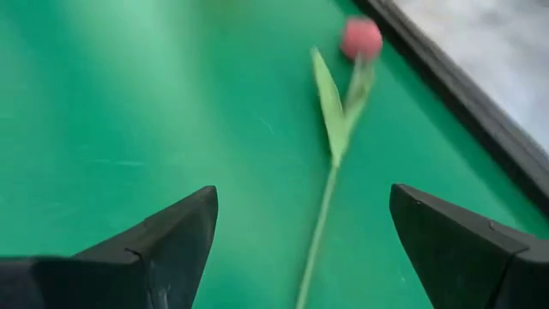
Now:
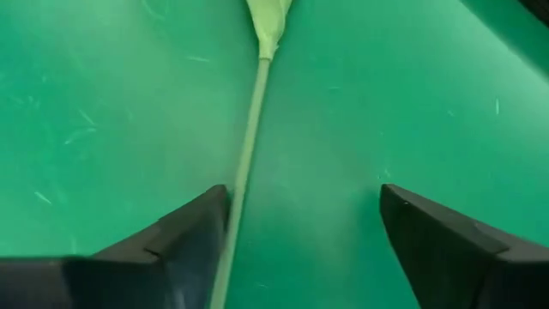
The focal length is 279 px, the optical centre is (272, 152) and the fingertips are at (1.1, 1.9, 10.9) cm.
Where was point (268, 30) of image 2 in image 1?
[338, 149]
